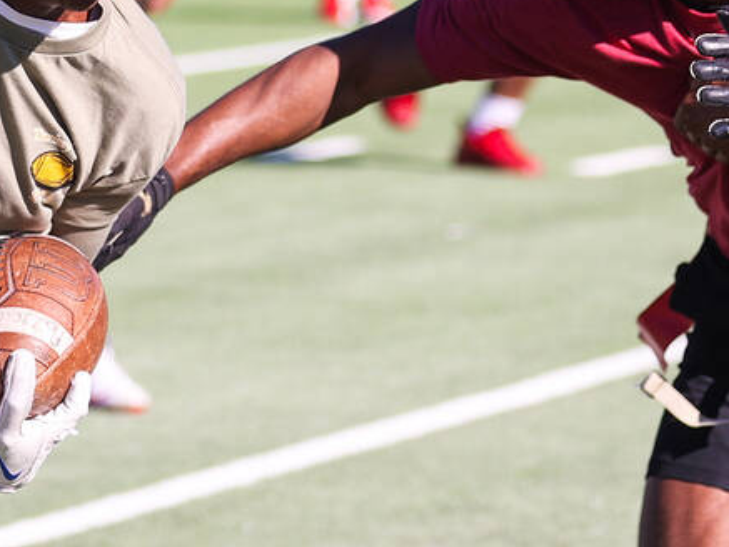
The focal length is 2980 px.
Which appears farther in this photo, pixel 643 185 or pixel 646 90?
pixel 643 185

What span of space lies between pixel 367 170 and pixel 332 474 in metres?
4.82

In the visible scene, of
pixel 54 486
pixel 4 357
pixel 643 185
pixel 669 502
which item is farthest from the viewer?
pixel 643 185

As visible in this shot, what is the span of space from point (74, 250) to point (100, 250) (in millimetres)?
293

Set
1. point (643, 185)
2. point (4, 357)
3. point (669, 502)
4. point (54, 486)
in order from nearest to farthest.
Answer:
point (4, 357) < point (669, 502) < point (54, 486) < point (643, 185)

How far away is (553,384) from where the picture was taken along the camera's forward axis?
852cm

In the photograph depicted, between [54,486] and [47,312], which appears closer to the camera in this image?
[47,312]

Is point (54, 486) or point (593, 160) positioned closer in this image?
point (54, 486)

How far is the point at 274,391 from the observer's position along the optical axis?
843 centimetres

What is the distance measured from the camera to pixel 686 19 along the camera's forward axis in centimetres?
478

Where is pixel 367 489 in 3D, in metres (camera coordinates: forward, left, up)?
(7.40, -0.01, -0.53)

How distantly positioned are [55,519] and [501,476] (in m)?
1.15

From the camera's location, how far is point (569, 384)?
8.53m

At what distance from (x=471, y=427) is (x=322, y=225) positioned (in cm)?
306

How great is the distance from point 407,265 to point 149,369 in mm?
1742

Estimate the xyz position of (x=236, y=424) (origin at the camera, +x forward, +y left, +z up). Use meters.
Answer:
(8.07, 0.35, -0.41)

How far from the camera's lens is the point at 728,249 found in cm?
503

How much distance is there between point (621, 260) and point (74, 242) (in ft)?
19.1

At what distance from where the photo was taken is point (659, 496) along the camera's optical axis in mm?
5072

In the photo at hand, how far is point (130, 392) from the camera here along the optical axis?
26.7ft

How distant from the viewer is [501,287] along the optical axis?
32.4 ft

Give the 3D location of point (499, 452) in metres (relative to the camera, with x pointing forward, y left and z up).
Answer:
(7.76, -0.35, -0.47)

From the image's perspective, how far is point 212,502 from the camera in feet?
23.9
